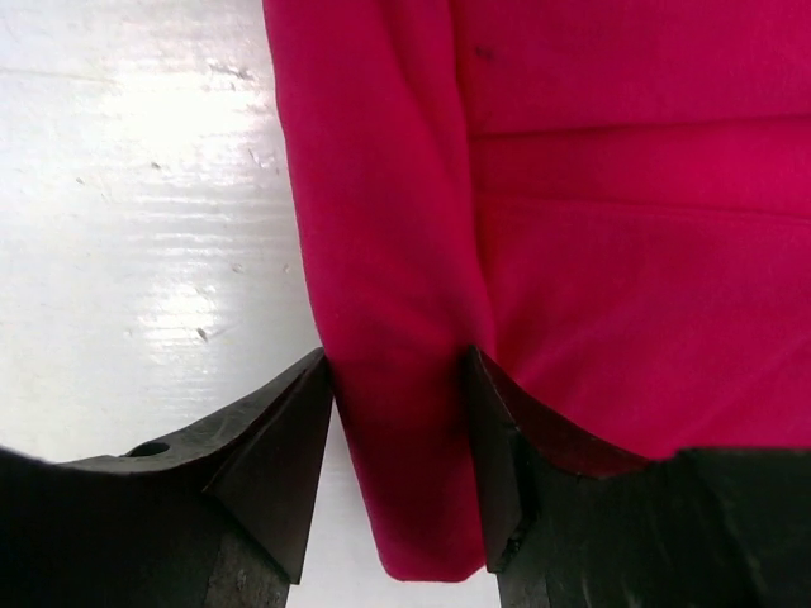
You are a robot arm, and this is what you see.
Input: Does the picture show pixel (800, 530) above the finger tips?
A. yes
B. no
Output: B
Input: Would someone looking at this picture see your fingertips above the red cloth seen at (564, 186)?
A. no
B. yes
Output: A
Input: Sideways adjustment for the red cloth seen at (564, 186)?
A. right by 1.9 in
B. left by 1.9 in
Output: A
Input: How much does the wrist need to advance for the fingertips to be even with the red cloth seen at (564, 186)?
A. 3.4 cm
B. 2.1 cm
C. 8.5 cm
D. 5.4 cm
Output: A
